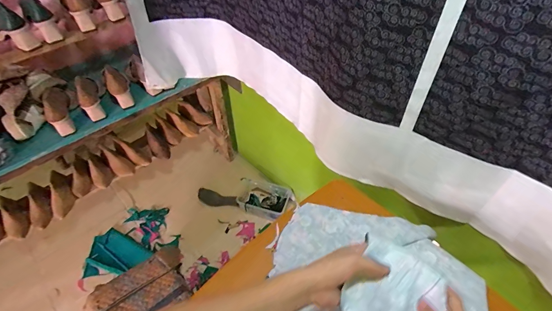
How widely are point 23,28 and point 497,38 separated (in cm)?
116.7

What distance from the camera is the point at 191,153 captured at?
167.6 centimetres

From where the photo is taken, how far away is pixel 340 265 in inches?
15.04

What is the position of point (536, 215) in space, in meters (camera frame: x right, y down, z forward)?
(0.558, 0.129, 0.625)

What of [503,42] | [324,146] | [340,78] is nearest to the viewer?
[503,42]

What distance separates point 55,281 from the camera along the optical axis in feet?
4.725

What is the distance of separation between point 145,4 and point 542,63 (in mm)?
1077

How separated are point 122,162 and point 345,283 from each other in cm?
124.6

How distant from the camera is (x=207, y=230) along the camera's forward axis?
143.8 centimetres

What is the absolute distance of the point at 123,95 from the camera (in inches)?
43.31

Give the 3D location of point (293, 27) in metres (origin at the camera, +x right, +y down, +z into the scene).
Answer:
(0.048, -0.344, 0.808)

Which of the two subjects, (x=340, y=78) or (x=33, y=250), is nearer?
(x=340, y=78)

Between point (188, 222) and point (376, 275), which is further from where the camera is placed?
point (188, 222)

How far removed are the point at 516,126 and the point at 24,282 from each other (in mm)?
1853

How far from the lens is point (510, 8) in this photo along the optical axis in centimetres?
43.8

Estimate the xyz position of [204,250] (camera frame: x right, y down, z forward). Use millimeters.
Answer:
(-317, 426, 1400)

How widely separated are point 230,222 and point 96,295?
1.870ft

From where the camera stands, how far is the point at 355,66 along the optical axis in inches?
26.19

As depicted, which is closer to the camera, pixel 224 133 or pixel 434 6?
pixel 434 6

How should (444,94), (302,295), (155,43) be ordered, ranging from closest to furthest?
(302,295) < (444,94) < (155,43)

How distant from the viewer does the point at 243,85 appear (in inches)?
51.41

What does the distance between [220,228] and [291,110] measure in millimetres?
720

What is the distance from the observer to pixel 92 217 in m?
1.547
